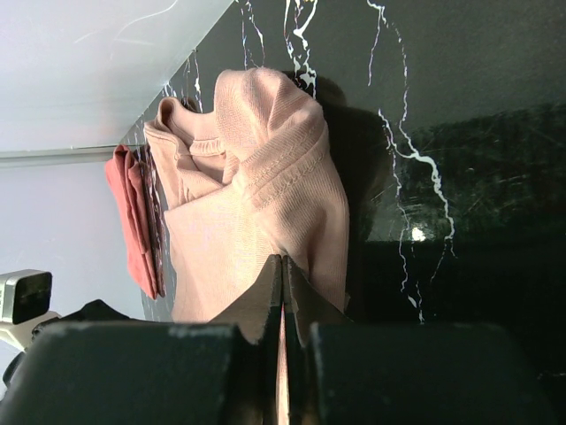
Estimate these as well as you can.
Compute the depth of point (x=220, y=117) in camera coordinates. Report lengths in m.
0.161
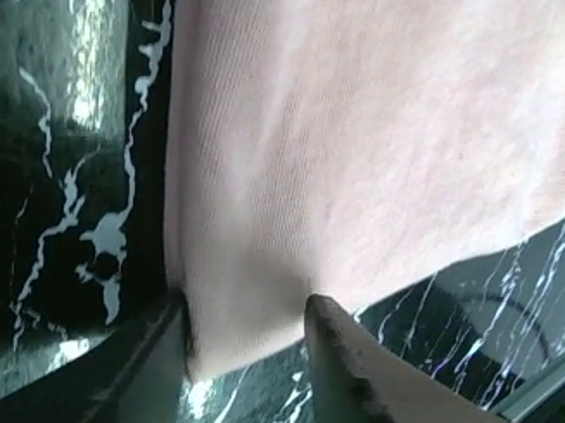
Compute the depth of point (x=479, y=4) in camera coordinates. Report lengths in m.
0.163
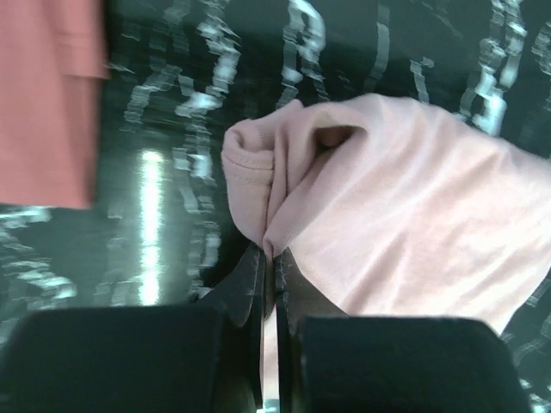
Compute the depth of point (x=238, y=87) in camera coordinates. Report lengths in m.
0.204
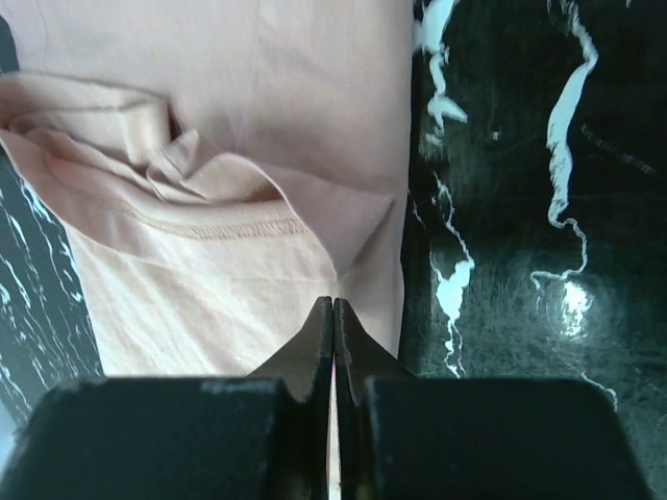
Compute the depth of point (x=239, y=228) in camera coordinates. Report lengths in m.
0.155
